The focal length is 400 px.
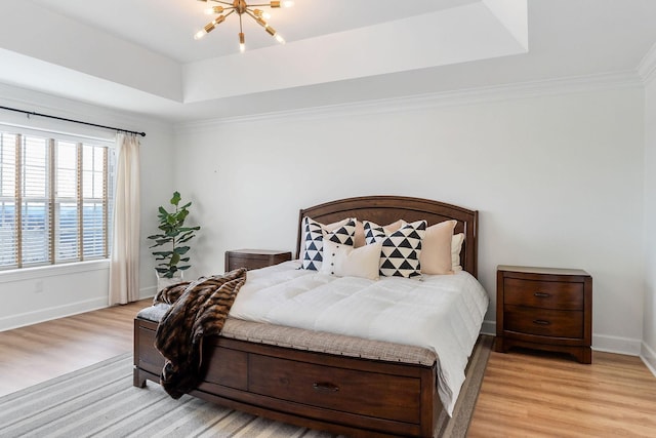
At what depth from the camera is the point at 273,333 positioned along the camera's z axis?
2.18 meters

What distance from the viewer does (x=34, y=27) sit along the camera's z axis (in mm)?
3096

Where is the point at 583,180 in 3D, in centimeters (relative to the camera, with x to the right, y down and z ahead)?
(224, -34, 354)

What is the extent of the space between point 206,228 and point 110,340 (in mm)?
2061

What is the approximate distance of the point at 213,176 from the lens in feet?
17.7

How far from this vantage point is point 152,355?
2541 mm

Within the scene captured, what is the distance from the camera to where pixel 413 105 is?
4.16 metres

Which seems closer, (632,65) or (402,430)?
(402,430)

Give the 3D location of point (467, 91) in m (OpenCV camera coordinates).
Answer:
(1.35, -1.23, 3.90)

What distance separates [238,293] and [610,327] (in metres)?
3.15

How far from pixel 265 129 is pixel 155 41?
5.28 ft

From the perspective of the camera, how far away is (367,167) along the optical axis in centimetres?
442

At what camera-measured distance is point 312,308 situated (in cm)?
233

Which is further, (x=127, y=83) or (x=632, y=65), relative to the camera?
(x=127, y=83)

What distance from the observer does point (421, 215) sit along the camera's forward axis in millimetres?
4039

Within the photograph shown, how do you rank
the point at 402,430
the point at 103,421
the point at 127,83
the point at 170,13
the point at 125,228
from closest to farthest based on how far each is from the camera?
the point at 402,430
the point at 103,421
the point at 170,13
the point at 127,83
the point at 125,228

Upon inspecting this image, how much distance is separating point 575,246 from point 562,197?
1.47ft

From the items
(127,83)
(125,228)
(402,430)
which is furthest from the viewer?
(125,228)

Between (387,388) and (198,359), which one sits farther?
(198,359)

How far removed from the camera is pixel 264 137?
5.02m

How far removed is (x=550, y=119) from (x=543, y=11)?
4.97 ft

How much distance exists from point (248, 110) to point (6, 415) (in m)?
3.56

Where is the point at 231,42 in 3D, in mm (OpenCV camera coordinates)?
(-898, -1635, 3740)
